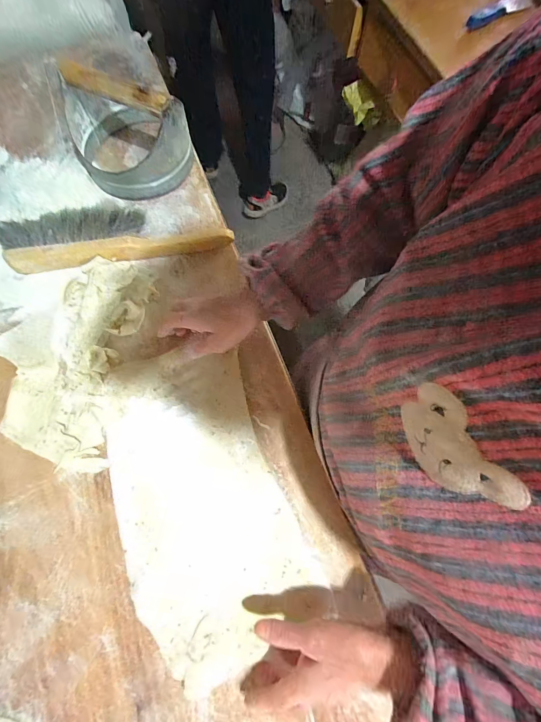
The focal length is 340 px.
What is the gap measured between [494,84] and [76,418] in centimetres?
49.0

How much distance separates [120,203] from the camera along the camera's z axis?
0.54 metres

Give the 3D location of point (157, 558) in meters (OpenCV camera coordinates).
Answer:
(-0.126, 0.219, 0.385)

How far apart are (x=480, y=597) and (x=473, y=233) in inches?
7.37

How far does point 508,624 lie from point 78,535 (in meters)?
0.41

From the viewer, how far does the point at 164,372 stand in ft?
1.47

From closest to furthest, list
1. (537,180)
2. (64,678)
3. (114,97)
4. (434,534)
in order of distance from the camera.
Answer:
(537,180)
(434,534)
(64,678)
(114,97)

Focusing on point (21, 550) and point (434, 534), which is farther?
point (21, 550)

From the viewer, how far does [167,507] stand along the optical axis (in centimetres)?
40.1

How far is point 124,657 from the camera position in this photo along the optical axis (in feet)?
1.20

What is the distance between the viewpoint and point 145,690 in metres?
0.36

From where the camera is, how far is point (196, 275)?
508 mm

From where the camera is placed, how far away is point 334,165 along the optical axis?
1.77 metres

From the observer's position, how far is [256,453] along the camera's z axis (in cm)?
42.2

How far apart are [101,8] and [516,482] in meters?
1.35

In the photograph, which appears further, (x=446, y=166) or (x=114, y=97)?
(x=114, y=97)

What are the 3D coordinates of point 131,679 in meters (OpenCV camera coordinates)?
(-0.144, 0.329, 0.361)

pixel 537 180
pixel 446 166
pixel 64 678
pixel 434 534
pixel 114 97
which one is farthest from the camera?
pixel 114 97

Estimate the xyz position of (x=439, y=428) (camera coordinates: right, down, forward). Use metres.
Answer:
(0.094, 0.037, 0.195)

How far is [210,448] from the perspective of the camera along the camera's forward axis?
421mm

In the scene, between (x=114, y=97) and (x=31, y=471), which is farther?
(x=114, y=97)

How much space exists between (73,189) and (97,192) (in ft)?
0.12
